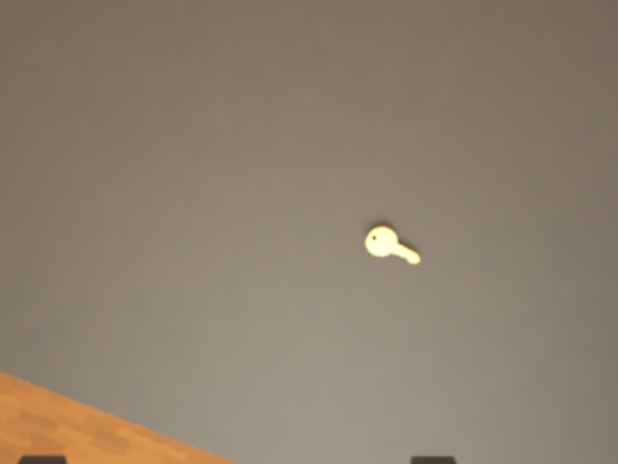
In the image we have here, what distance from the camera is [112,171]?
1.227 ft

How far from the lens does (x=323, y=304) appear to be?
409 mm

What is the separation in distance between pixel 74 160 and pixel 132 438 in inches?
52.67

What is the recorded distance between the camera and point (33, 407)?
151.6 cm

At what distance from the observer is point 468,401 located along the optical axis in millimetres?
439

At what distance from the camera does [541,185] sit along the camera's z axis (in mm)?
381

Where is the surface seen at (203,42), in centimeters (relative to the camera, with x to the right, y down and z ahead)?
(-5.8, -10.4, 34.8)

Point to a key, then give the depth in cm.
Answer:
[388,243], 39.0 cm

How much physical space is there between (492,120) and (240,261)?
0.173m

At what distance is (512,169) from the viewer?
378 mm

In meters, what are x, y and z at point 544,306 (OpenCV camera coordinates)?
(0.154, 0.049, 0.412)

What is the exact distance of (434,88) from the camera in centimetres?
35.9

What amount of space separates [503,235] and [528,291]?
4.4cm

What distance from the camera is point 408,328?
1.367ft
